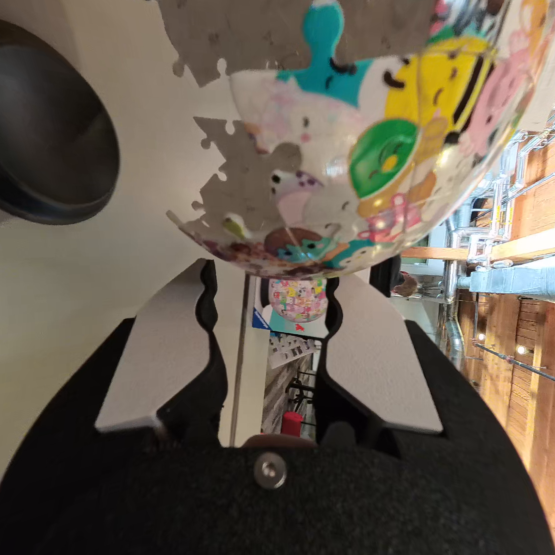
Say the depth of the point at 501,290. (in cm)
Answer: 334.3 centimetres
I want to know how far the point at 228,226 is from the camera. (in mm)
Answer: 66 millimetres
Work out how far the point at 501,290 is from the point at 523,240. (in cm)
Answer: 73.6 centimetres
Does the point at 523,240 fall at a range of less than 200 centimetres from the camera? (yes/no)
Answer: No
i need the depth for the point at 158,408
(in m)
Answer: 0.061 metres
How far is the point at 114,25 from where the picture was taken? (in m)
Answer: 0.178 metres
